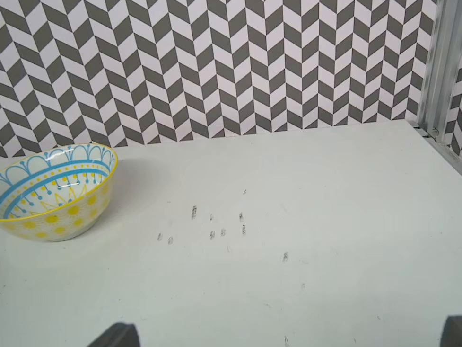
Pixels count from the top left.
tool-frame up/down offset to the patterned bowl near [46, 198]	0.111 m down
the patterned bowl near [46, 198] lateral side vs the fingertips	left
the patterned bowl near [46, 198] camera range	0.343 m
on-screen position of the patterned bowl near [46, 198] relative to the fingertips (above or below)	above
